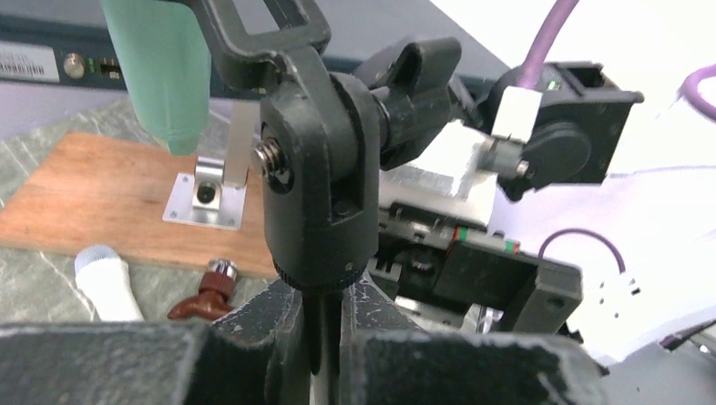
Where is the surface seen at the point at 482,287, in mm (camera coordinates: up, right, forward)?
(-45, 65, 208)

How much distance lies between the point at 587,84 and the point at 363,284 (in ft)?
0.718

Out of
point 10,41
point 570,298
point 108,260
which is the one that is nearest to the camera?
point 570,298

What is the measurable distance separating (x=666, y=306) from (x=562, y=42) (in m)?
0.360

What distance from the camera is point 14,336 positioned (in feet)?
0.106

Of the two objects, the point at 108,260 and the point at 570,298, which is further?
the point at 108,260

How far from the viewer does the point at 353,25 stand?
13.47 inches

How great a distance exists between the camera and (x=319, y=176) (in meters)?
0.067

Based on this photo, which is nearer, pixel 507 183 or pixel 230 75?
pixel 230 75

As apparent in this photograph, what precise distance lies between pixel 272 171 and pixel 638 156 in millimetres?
249

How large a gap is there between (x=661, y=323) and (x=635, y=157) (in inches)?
7.39

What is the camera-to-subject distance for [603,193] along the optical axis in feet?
2.005

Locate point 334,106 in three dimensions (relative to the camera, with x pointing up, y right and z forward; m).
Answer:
(0.017, -0.004, 0.068)

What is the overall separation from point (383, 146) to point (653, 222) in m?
0.690

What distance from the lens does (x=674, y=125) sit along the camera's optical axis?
23.1 cm

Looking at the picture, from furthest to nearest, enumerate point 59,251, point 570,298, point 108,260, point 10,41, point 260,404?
point 59,251
point 108,260
point 10,41
point 570,298
point 260,404

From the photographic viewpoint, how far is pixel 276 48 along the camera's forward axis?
0.071m

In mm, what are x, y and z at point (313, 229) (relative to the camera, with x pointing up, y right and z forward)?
(-5, -8, 73)

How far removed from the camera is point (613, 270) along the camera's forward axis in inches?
26.23

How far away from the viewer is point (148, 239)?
47.3cm

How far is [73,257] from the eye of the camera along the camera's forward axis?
17.27 inches

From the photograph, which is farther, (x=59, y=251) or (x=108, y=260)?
(x=59, y=251)

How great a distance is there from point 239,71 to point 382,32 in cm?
31.1
